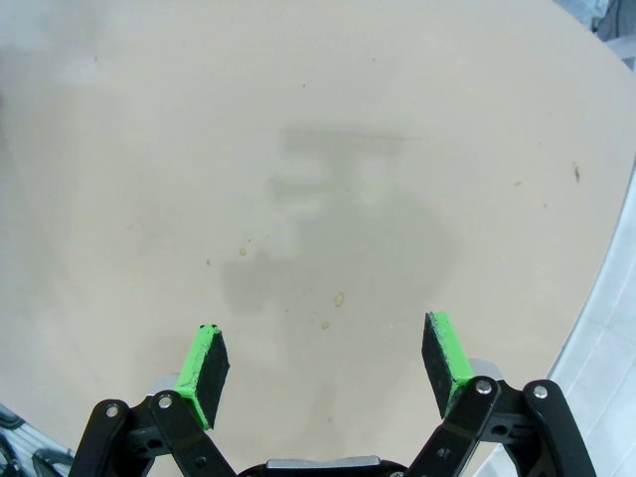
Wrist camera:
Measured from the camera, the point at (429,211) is 10 in away.
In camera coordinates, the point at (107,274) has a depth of 10 in.
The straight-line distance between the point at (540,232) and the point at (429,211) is 4 in.
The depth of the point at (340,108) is 9 in.
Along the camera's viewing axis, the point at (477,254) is 10 in out.
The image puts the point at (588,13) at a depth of 9 in.
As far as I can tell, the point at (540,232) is 10 in from the camera.
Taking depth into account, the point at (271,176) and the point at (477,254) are 7 in apart.
